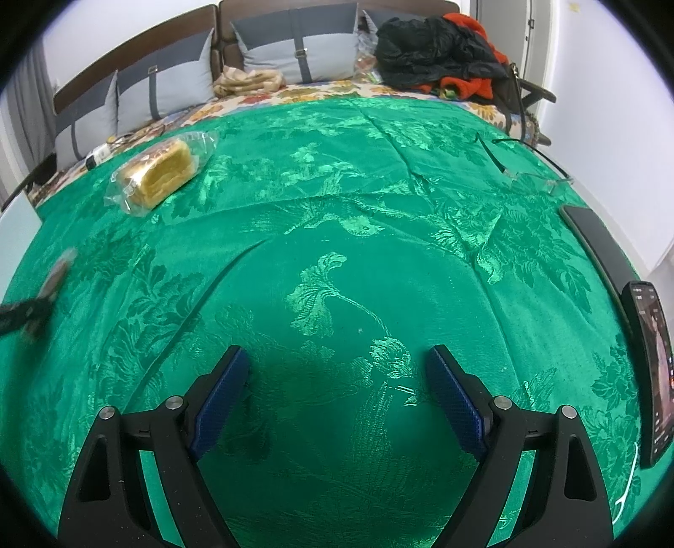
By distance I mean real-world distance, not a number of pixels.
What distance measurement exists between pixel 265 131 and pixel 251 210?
189 millimetres

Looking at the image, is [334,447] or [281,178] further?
[281,178]

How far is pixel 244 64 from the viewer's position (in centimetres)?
79.6

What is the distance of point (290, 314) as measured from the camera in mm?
133

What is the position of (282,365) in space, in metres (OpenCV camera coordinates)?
(-0.024, 0.040, 0.116)

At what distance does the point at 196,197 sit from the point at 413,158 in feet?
0.703

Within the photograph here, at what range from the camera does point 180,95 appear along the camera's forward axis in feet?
2.587

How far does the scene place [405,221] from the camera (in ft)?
0.572

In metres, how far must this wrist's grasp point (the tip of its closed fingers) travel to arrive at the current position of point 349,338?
0.012

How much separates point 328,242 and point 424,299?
0.226 feet

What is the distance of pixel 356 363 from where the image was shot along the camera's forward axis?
0.116 m

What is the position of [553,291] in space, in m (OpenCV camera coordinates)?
(0.150, 0.008, 0.132)

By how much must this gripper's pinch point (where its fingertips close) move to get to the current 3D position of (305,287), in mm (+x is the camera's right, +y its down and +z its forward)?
(-17, -32, 14)

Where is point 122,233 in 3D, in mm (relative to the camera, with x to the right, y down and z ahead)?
(-206, -45, 189)

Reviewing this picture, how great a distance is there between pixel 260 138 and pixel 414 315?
28.8 centimetres

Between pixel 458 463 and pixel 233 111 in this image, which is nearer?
pixel 458 463

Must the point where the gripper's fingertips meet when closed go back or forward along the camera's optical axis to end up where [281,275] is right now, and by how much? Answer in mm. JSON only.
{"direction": "forward", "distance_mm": 20}

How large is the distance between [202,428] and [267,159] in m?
0.251

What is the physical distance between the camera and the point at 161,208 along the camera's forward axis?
206 millimetres

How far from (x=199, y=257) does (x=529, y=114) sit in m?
1.224

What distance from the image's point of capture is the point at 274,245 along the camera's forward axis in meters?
0.164

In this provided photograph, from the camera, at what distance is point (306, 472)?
0.282ft

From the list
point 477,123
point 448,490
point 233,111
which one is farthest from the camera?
point 233,111

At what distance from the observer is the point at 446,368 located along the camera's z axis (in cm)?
9.1

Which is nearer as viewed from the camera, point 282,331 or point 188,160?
point 282,331

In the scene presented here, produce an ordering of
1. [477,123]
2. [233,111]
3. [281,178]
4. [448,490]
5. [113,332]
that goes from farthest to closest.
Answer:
[233,111] → [477,123] → [281,178] → [113,332] → [448,490]

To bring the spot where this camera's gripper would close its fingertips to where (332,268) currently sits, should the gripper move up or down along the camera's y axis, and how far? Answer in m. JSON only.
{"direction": "up", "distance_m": 0.043}
